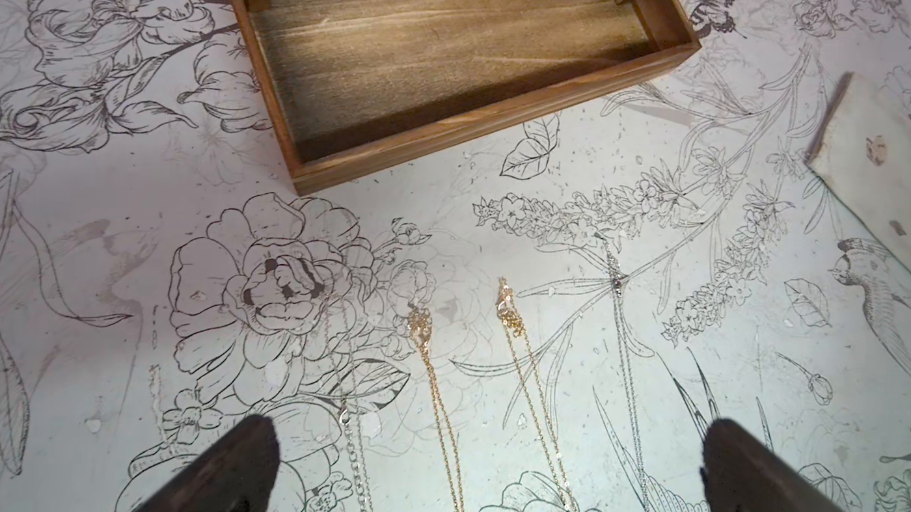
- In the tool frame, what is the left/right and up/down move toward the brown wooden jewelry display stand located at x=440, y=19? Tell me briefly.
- It's 37 millimeters to the left and 51 millimeters up.
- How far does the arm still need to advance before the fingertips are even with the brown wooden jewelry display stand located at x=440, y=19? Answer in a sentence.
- The gripper's remaining advance to be level with the brown wooden jewelry display stand located at x=440, y=19 is 271 millimeters.
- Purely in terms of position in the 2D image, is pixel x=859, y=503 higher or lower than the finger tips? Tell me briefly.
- In the 2D image, pixel x=859, y=503 appears lower than the finger tips.
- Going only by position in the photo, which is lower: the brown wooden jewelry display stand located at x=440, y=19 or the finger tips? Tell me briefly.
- In the photo, the finger tips appear lower than the brown wooden jewelry display stand located at x=440, y=19.
